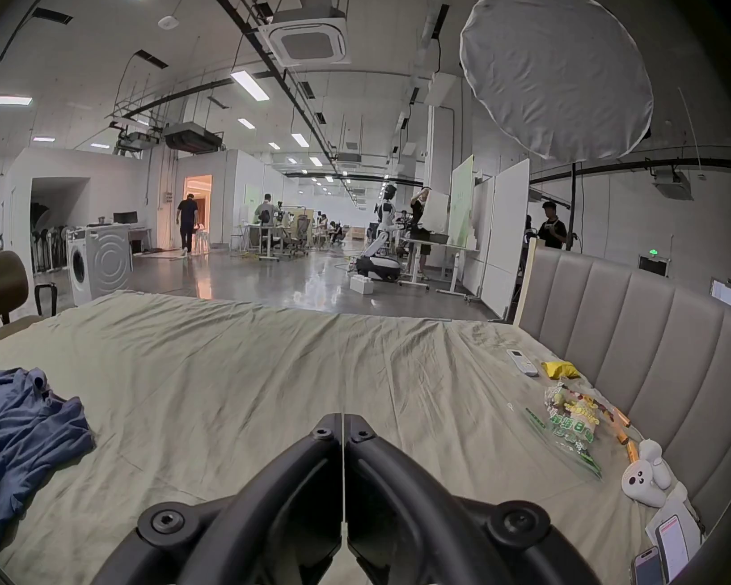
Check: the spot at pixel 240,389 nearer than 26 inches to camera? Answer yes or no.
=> yes
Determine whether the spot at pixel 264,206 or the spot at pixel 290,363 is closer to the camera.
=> In this photo, of the spot at pixel 264,206 and the spot at pixel 290,363, the one closer to the camera is the spot at pixel 290,363.
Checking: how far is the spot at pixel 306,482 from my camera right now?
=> The spot at pixel 306,482 appears at a camera distance of 2.4 inches.
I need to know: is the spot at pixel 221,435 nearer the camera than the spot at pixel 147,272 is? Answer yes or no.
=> yes
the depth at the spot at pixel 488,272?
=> In camera coordinates, the spot at pixel 488,272 has a depth of 122.4 inches.
